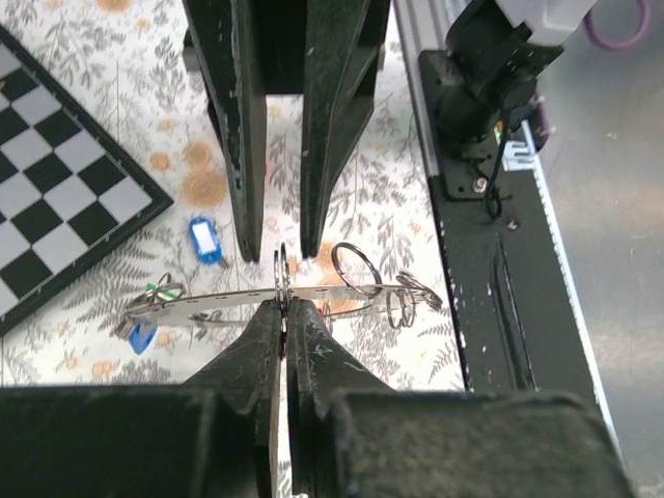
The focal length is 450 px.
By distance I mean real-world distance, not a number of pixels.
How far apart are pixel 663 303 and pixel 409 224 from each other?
26.9 cm

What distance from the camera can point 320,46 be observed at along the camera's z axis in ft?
0.399

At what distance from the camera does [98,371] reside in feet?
1.205

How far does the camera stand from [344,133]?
16.0cm

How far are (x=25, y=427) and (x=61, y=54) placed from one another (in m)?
0.577

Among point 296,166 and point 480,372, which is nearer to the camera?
point 480,372

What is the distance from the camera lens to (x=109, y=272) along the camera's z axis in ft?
1.310

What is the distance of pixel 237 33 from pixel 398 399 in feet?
0.385

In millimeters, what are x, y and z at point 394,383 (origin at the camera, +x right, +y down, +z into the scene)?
(55, 121, 406)

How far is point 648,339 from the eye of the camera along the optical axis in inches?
18.05

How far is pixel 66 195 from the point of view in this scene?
39.7cm

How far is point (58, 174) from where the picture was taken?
1.322 ft

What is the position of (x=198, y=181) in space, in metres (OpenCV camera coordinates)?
(-0.137, -0.069, 0.447)

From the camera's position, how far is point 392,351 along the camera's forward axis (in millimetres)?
416

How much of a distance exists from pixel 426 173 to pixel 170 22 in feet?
1.146

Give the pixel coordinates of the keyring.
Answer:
(208, 303)

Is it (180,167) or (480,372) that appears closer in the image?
(480,372)

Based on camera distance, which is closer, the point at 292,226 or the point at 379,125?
the point at 292,226
